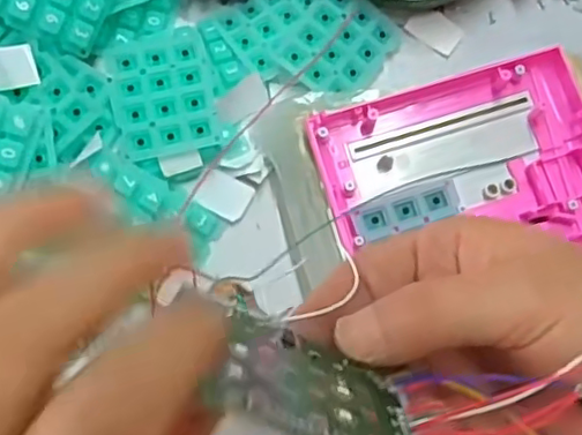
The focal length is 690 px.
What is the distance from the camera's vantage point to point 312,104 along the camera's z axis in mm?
341

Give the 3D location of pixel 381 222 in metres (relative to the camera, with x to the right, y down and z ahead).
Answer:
(0.042, 0.002, 0.320)

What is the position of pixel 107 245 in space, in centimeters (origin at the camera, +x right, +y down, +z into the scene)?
(-4.0, 0.6, 15.4)

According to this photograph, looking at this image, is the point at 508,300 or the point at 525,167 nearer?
the point at 508,300

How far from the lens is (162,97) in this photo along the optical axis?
344 millimetres

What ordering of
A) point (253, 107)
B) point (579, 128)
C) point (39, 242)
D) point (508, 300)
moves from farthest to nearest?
point (253, 107), point (579, 128), point (508, 300), point (39, 242)

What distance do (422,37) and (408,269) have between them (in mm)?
184

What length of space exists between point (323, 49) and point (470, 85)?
0.080m

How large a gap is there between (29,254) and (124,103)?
209 millimetres

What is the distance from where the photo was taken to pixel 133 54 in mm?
348

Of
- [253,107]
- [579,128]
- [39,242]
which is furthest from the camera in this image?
[253,107]

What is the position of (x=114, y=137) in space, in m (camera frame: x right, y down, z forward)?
(-0.087, -0.040, 0.344)

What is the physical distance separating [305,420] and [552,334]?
0.082 meters

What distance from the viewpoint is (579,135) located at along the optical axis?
12.78 inches

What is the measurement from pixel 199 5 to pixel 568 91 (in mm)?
203

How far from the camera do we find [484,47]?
0.371m

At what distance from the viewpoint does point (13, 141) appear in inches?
12.57

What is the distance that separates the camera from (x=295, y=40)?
356mm

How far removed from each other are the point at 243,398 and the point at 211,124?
210 millimetres

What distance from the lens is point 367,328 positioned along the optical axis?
20.7 cm

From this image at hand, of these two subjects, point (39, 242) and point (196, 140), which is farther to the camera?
point (196, 140)

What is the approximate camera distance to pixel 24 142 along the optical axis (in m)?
0.320
